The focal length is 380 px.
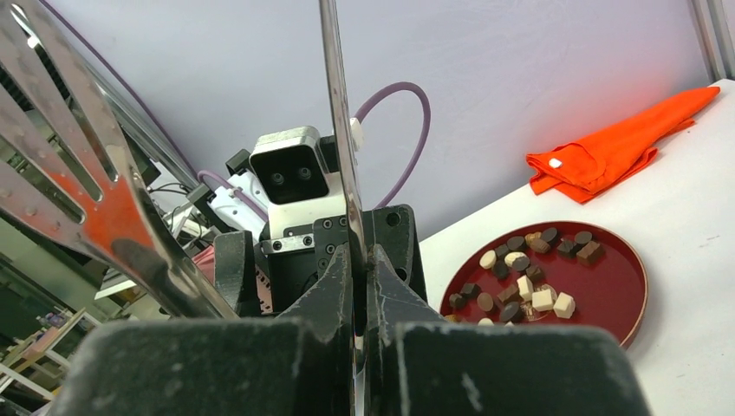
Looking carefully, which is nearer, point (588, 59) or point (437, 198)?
point (588, 59)

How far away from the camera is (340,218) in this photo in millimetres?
227

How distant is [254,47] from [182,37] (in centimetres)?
14.0

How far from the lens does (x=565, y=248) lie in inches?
23.12

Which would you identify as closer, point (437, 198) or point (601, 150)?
point (601, 150)

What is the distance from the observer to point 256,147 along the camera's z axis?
234mm

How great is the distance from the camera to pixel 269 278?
23.8 cm

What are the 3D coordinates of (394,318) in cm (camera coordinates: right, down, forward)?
(0.6, 2.2, 7.7)

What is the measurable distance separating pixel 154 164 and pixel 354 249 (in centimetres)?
82.9

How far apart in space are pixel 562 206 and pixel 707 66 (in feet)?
1.283

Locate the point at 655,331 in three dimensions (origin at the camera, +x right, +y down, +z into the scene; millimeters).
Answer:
(340, 143, 435)

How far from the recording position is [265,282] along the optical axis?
0.236 m

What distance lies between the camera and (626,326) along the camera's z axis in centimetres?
45.1

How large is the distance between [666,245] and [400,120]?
500 millimetres

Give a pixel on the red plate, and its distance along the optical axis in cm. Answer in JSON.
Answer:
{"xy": [637, 287], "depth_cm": 47.8}

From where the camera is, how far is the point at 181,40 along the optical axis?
2.363 ft

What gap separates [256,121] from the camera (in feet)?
2.606

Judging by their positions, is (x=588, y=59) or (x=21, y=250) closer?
(x=588, y=59)
